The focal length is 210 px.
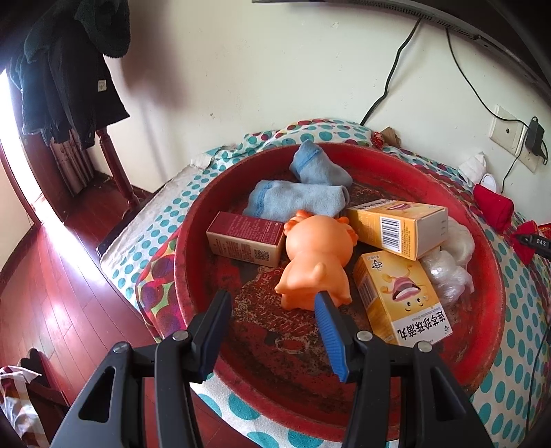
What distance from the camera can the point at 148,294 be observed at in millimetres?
170

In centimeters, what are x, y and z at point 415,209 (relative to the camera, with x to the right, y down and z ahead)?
(11.7, -2.3, 14.3)

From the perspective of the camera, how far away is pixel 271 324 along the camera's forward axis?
152mm

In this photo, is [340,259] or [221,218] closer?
[340,259]

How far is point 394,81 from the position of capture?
0.964 feet

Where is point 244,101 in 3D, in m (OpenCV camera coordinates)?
(-0.078, -0.386, 0.507)

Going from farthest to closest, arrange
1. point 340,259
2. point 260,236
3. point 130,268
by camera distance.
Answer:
point 130,268, point 260,236, point 340,259

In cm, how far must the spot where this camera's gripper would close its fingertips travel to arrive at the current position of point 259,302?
4.0

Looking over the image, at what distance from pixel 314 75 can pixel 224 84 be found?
0.273 m

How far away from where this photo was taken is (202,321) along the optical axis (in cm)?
8.5

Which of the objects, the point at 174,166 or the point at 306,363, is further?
the point at 174,166

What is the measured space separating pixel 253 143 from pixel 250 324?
50.6 centimetres

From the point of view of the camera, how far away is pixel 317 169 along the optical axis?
0.743ft

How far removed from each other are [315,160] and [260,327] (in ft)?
0.594

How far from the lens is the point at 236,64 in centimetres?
42.7

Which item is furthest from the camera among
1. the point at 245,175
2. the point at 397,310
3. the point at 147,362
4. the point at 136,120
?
the point at 136,120

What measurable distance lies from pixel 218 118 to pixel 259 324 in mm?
648

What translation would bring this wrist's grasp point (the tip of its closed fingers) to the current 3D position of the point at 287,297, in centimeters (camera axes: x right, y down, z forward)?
(1.1, 0.7, 1.2)

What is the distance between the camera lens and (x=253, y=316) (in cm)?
15.6

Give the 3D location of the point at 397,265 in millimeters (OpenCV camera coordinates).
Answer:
(100, 22, 146)

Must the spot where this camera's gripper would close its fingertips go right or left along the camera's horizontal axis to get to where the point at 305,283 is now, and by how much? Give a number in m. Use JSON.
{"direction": "right", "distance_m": 0.021}

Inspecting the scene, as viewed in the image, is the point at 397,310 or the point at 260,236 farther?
the point at 260,236

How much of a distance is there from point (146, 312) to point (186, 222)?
0.313 feet

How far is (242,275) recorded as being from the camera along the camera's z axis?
0.600 feet

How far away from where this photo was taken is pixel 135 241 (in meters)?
0.424

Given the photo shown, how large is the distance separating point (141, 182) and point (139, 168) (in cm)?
14.0

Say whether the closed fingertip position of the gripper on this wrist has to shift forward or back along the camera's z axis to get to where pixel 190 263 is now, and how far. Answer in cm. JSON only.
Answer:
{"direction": "forward", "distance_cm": 2.3}
